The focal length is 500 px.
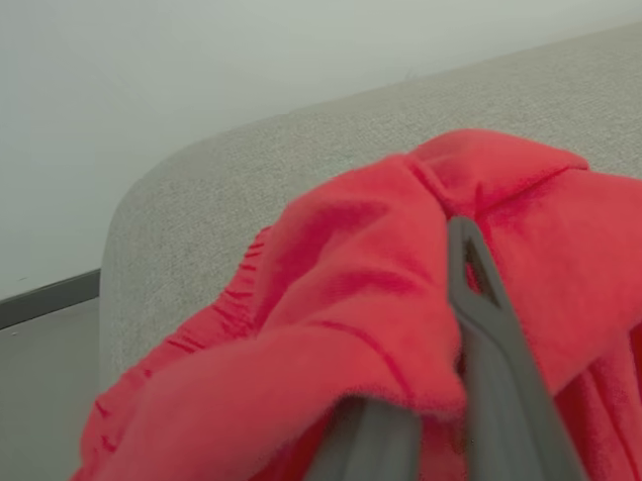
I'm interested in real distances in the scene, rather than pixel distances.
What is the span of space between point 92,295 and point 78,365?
104 millimetres

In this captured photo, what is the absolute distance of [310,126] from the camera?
382mm

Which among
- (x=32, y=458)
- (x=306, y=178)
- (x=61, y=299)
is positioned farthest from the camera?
(x=61, y=299)

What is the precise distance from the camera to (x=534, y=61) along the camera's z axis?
387mm

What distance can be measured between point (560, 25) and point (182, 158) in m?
0.598

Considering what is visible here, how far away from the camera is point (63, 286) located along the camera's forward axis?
30.50 inches

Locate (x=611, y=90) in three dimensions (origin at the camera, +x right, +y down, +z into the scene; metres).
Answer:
(0.208, -0.110, 0.333)

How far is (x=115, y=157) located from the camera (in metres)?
0.675

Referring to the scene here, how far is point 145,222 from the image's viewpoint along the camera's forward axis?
1.179 feet

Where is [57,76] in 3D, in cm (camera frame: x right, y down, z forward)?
(-27.4, -17.4, 60.1)

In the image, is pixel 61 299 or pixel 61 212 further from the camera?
pixel 61 299

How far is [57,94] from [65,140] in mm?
57

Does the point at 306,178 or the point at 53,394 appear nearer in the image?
the point at 306,178

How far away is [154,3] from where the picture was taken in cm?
57.5

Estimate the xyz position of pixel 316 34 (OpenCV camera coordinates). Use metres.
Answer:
(-0.001, -0.251, 0.634)

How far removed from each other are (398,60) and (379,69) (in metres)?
0.029

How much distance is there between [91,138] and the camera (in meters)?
0.654

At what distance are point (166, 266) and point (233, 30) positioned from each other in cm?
38.9

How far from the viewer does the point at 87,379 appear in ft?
2.345

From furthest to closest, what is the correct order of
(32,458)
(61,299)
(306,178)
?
1. (61,299)
2. (32,458)
3. (306,178)

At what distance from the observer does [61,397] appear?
70.6cm

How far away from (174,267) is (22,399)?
1.735 ft
